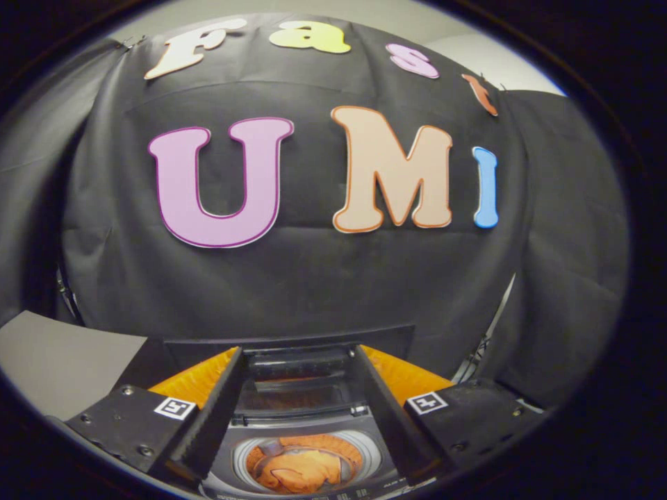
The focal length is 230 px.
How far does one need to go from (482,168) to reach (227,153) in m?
0.677

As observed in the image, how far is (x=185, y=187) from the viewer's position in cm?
37.2

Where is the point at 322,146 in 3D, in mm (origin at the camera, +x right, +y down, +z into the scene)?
(-16, -227, 393)

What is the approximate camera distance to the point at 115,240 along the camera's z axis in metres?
0.362

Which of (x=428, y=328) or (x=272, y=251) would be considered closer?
(x=272, y=251)

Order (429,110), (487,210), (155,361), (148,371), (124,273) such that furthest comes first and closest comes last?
(487,210) → (429,110) → (124,273) → (155,361) → (148,371)

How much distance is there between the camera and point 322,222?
0.438m

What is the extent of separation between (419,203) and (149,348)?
58.1 centimetres

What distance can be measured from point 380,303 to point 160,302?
54.7 centimetres

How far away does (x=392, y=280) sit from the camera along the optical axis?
52.7 centimetres

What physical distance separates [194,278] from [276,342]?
30.4 cm

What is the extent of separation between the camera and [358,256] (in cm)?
48.4

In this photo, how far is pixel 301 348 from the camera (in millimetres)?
253

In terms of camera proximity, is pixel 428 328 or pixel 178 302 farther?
pixel 428 328

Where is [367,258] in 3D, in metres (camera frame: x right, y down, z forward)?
(0.075, 0.021, 0.491)

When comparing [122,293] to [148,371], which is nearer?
[148,371]

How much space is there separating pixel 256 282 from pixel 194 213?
0.696ft

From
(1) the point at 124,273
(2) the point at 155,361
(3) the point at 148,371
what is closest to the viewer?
(3) the point at 148,371

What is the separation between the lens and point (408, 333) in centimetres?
29.9

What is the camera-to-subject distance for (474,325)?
70.5 centimetres

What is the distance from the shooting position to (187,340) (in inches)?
8.58

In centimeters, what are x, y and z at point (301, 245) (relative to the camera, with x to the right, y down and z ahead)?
(-6.2, -1.0, 44.7)

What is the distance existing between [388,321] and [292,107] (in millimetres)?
617
